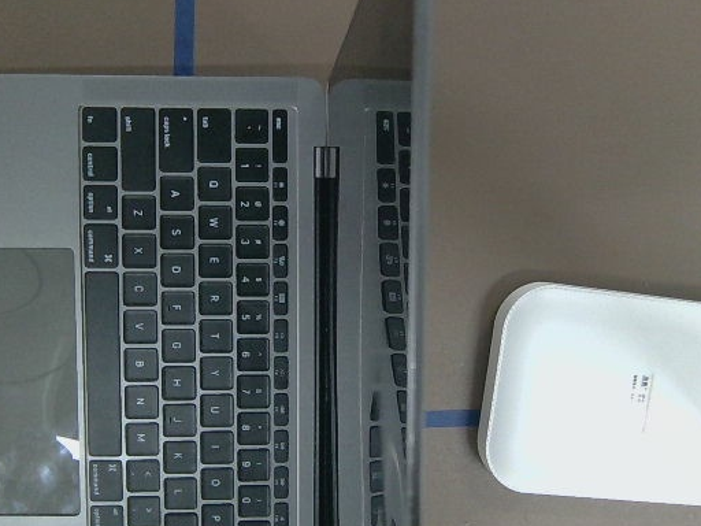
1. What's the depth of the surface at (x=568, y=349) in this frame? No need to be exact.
14 inches.
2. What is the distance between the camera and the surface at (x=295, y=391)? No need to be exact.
14 inches.
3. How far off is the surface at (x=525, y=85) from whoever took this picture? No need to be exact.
14 inches.
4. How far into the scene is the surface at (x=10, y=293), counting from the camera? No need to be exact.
13 inches.
